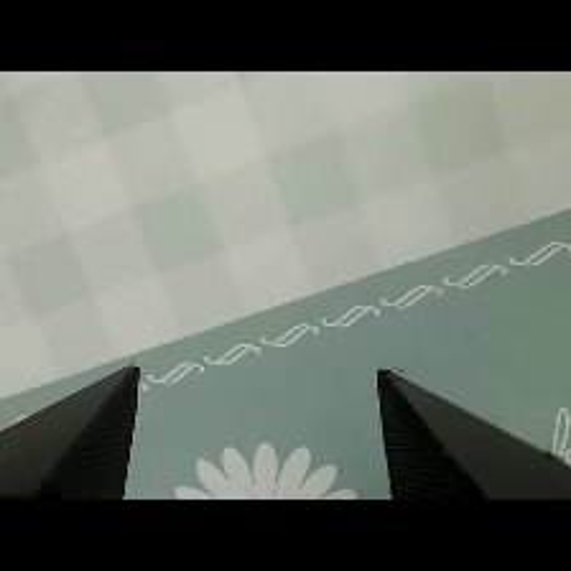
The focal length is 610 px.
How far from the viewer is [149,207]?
33.1cm

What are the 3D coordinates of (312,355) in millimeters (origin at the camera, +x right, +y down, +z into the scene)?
(26, 34, 342)

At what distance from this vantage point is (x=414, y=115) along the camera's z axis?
0.309 metres

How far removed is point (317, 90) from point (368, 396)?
6.59 inches

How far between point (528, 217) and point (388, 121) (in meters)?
0.088

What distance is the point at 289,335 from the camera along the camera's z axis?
34.0cm

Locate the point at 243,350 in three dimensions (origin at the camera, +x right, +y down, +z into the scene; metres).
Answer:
(-0.013, 0.031, 0.344)

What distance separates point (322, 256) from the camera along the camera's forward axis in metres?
0.329

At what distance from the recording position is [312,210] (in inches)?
12.75

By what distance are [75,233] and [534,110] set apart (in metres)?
0.247

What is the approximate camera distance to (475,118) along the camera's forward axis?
30.7cm

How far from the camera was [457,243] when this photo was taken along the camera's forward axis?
32.2 centimetres

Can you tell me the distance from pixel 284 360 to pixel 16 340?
0.155 metres

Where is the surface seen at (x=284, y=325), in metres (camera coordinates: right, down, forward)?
(0.010, 0.016, 0.339)

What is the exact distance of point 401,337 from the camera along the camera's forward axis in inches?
13.21

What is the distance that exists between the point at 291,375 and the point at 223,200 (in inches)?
4.14

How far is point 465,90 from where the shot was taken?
0.998 feet
